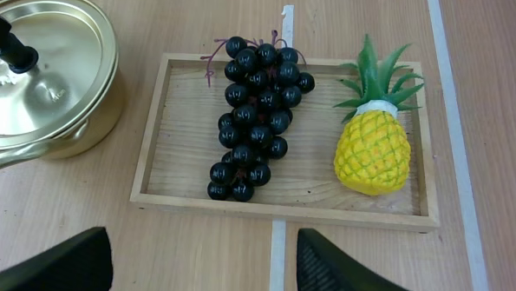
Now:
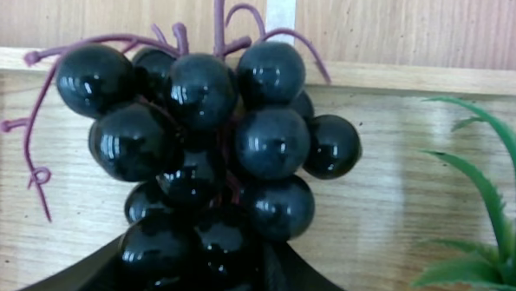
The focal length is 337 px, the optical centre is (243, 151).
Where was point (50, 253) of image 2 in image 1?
[191, 132]
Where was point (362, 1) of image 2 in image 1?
[317, 48]
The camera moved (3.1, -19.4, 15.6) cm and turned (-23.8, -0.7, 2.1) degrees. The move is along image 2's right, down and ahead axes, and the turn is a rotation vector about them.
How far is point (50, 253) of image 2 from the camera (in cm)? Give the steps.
In image 1: (191, 132)
Lens distortion: small
Corrected for the turn = (191, 132) rotated by (23.8, 0.7, -2.1) degrees = (186, -18)
Shift in y = -18 − 253 = -271 px
Pixels from centre = -18 − 151 = -169 px
Depth = (focal length × move down − pixels from centre × move ahead) / shift = (337 × (-19.4) − (-169) × 15.6) / (-271) = (-6537.8 − (-2636.4)) / (-271) = -3901.4 / (-271) = 14.4 cm
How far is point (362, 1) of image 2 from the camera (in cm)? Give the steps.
In image 1: (317, 48)
Lens distortion: small
Corrected for the turn = (317, 48) rotated by (23.8, 0.7, -2.1) degrees = (334, -144)
Shift in y = -144 − 1 = -145 px
Pixels from centre = -144 − 151 = -295 px
Depth = (focal length × move down − pixels from centre × move ahead) / shift = (337 × (-19.4) − (-295) × 15.6) / (-145) = (-6537.8 − (-4602)) / (-145) = -1935.8 / (-145) = 13.4 cm
